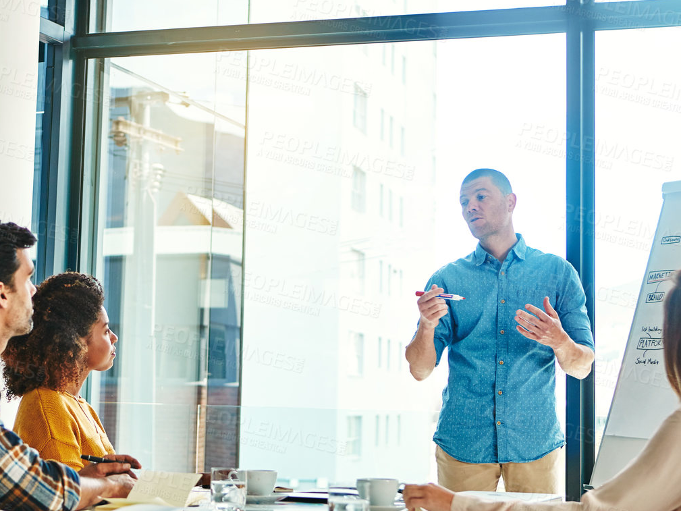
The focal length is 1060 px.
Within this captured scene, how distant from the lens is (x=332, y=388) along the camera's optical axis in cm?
429

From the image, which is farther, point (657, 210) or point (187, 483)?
point (657, 210)

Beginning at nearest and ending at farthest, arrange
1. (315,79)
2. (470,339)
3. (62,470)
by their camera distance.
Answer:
(62,470), (470,339), (315,79)

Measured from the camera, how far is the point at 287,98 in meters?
4.46

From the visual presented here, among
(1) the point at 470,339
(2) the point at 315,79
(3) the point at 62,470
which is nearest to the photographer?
(3) the point at 62,470

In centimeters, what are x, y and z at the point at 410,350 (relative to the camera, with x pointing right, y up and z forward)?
(24, -33, 372)

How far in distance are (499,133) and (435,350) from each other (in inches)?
36.7

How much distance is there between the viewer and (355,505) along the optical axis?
195 centimetres

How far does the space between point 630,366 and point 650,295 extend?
260 mm

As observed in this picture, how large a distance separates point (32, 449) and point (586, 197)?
2582 mm

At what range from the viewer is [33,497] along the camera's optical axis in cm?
199

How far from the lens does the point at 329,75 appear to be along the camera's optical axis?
4.42 metres

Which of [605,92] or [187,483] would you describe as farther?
[605,92]

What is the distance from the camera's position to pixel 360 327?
4.26 meters

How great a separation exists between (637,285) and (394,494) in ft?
6.74

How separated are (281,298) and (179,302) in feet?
1.62

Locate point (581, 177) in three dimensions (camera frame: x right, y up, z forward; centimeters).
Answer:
(90, 29, 401)

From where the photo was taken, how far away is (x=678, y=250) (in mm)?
3673

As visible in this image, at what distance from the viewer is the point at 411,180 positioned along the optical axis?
13.7 ft

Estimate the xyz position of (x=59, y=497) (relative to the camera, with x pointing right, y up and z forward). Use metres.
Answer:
(-0.55, -0.47, 2.04)

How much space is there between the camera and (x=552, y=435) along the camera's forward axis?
3.70 m

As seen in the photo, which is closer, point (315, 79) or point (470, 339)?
point (470, 339)

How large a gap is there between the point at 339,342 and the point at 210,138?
1064mm
